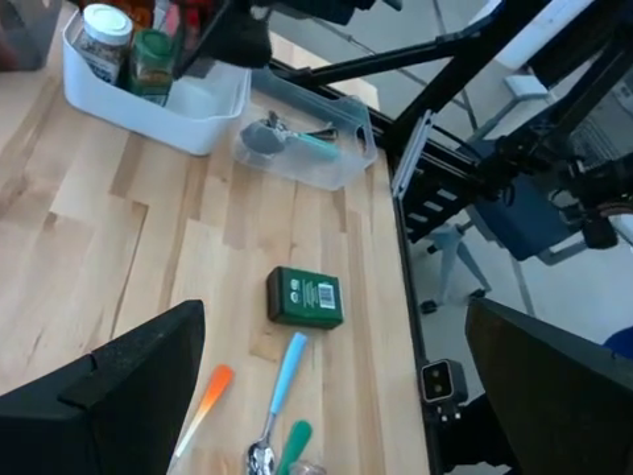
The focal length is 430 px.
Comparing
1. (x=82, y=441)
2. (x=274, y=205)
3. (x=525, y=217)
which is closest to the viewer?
(x=82, y=441)

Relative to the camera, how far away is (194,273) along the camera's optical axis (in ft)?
1.47

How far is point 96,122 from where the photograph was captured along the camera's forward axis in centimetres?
47.9

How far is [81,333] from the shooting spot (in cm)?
36.0

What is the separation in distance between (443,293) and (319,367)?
63.27 inches

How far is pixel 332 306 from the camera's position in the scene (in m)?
0.49

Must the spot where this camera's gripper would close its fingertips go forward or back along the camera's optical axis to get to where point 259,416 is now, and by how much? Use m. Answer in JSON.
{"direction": "forward", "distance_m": 0.297}

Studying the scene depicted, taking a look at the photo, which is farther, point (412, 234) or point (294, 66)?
point (412, 234)

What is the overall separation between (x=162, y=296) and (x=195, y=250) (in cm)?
6.7

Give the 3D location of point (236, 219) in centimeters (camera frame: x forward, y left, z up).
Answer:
(51.6, 9.7, 2.1)

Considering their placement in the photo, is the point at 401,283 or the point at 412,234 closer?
the point at 401,283

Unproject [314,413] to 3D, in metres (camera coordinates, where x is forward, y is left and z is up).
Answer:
(0.440, 0.002, -0.182)

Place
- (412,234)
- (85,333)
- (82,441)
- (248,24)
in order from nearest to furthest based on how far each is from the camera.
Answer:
(82,441)
(85,333)
(248,24)
(412,234)

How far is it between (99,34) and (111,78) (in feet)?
0.16

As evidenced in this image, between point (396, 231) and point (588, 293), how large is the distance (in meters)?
2.73

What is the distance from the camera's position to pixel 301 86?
25.96 inches

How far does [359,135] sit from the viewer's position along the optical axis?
0.67 meters

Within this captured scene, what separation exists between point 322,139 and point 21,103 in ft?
1.28

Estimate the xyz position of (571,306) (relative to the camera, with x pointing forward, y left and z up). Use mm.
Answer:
(2622, -1538, -419)

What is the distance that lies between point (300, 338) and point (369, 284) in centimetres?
15.9

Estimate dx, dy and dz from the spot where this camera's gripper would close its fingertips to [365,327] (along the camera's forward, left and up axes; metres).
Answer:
(0.428, -0.056, -0.093)

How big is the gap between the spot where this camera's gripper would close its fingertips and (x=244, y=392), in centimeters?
33.8

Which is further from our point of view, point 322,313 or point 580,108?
point 580,108

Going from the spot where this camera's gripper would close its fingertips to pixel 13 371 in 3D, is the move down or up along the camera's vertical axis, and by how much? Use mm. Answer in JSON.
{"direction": "down", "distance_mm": 85}

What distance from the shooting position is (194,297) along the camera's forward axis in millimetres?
434

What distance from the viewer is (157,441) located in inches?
3.11

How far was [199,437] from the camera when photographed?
36.9 centimetres
